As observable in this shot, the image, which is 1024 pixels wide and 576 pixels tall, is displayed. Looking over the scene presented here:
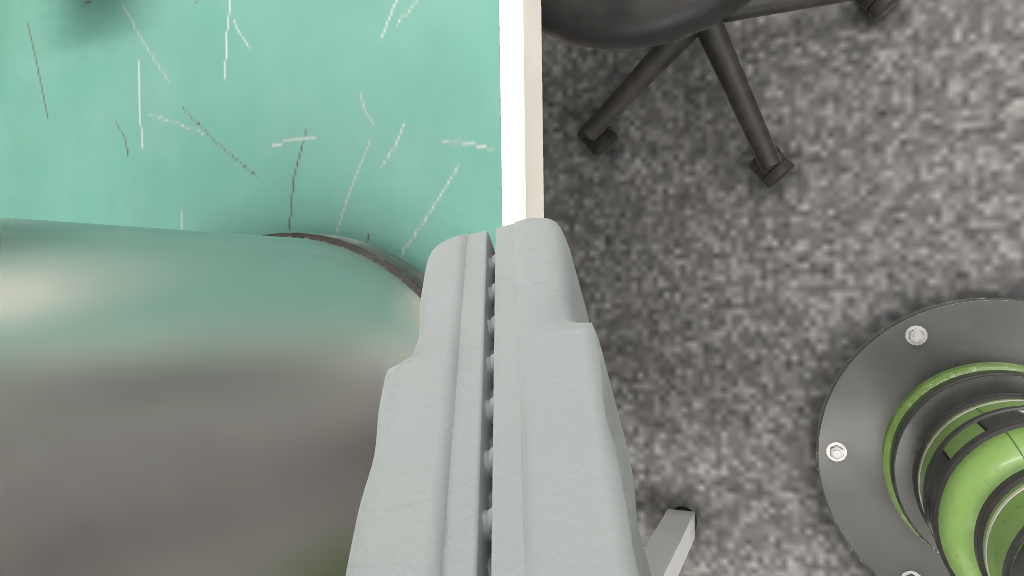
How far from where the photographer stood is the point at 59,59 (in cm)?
49.5

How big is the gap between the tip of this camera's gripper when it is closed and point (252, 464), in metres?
0.117

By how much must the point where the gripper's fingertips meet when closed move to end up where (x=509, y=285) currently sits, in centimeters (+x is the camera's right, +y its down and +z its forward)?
(0.0, 1.1, -3.8)

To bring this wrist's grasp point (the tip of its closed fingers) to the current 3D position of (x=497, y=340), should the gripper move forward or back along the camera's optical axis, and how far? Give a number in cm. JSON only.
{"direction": "back", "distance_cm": 4.8}

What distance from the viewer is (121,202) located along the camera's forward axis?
0.477 m

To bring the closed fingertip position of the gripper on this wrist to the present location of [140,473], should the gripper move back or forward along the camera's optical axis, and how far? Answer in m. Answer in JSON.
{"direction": "forward", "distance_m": 0.036}

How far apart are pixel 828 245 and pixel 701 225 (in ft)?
0.582

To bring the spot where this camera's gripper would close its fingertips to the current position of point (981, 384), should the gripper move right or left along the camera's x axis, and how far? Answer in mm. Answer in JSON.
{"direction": "right", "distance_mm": 560}

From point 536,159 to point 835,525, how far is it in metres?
0.899

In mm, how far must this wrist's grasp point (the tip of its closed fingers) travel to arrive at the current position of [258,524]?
121

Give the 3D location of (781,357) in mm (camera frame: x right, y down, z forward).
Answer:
(387, 100, 1091)

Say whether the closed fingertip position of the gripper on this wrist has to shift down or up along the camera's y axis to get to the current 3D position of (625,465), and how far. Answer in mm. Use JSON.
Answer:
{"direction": "down", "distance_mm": 33}

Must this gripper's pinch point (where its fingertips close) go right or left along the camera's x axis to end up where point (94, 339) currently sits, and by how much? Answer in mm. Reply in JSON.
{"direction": "left", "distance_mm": 107}

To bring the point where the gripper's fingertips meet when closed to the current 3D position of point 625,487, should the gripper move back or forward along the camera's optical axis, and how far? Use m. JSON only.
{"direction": "back", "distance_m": 0.072}

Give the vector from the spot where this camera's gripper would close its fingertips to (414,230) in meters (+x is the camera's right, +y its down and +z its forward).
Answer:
(-0.051, -0.019, 0.255)

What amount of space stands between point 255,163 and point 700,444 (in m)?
0.874

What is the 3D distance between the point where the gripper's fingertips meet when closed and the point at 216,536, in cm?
11.7

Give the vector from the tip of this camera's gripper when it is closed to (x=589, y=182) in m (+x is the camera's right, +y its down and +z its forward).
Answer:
(0.122, -0.154, 1.045)

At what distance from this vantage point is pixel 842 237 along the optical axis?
41.70 inches

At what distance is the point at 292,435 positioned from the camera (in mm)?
234
